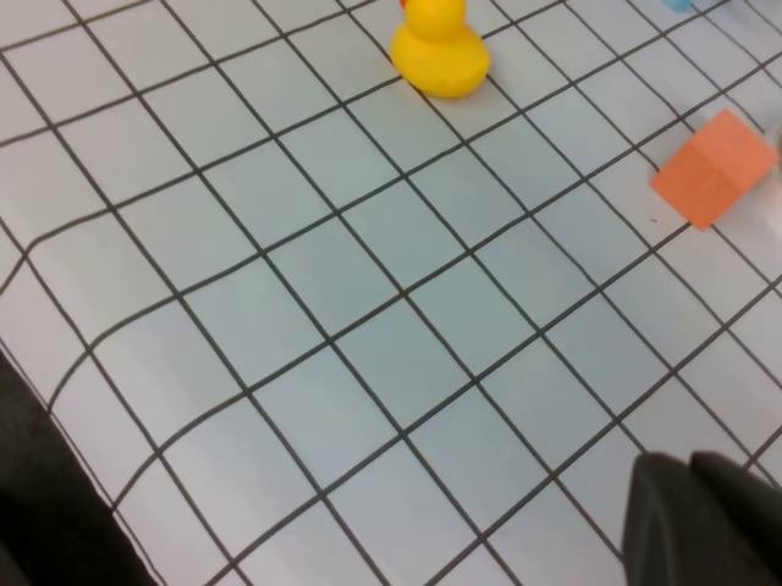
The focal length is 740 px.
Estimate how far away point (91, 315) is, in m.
0.285
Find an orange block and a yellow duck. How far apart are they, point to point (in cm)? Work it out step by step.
Orange block: pixel (721, 164), depth ≈ 34.7 cm
Yellow duck: pixel (438, 54), depth ≈ 35.8 cm
Offset in the image plane ≈ 14.1 cm
Depth offset = 35.8 - 34.7 = 1.1 cm
Total distance = √(offset in the image plane² + depth offset²) = √(14.1² + 1.1²) = 14.1 cm
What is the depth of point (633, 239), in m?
0.362
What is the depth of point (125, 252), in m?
0.298
